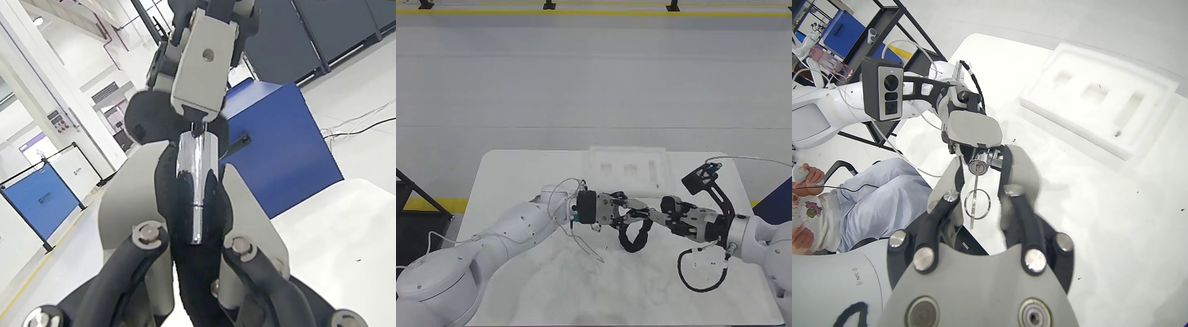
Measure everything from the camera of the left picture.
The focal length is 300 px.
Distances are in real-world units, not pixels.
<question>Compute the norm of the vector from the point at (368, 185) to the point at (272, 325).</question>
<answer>Roughly 54.1 cm.</answer>
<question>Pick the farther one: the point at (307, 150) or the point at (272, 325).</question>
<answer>That's the point at (307, 150).</answer>
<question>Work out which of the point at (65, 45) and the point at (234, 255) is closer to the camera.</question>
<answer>Pretty sure it's the point at (234, 255).</answer>
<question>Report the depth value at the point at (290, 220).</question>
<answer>It's roughly 57.5 cm from the lens.</answer>
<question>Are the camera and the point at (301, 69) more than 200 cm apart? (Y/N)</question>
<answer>Y</answer>
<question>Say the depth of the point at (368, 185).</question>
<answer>52.9 cm, roughly.</answer>
